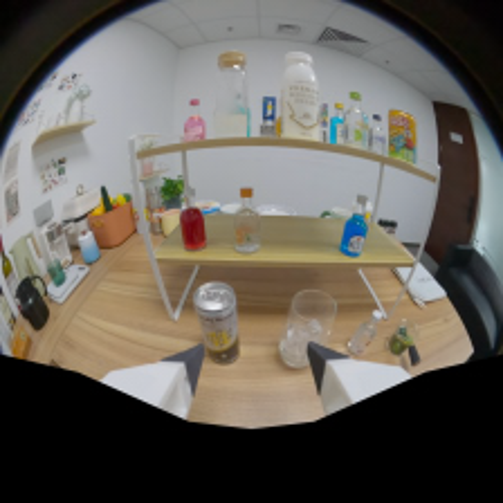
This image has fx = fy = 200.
Q: What would you say the width of the can at column 218, row 322 is?
a) 0.030 metres
b) 0.048 metres
c) 0.019 metres
A: b)
Q: From this vantage point, how far off is the can at column 218, row 322?
a) 0.372 metres
b) 0.233 metres
c) 0.951 metres
d) 0.595 metres
A: b)
Q: How far is the wooden table at column 113, row 315 from me, looking through this camera?
a) 0.172 metres
b) 0.775 metres
c) 0.365 metres
A: c)
Q: Report the point-to-point distance between the can at column 218, row 322 and the shelf at column 293, row 241.
a) 0.358 metres
b) 0.189 metres
c) 0.678 metres
A: b)
